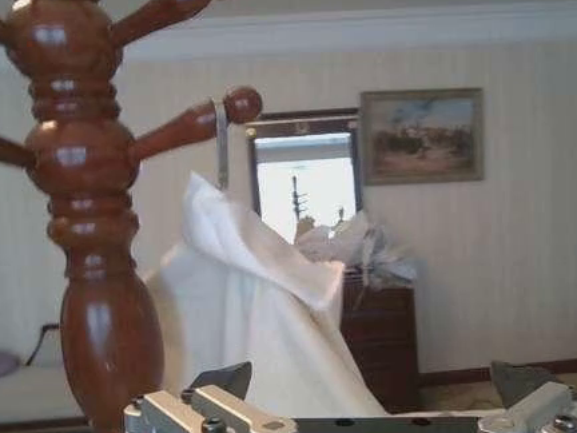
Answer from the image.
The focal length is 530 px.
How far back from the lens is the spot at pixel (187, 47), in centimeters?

350.1 cm

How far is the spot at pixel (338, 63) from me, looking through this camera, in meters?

3.465 m

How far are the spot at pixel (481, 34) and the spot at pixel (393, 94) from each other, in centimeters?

70.8 cm

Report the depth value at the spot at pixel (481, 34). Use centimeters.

342.4 cm

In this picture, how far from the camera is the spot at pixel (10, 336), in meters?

3.580 m

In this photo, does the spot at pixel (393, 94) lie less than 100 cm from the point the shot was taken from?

nope

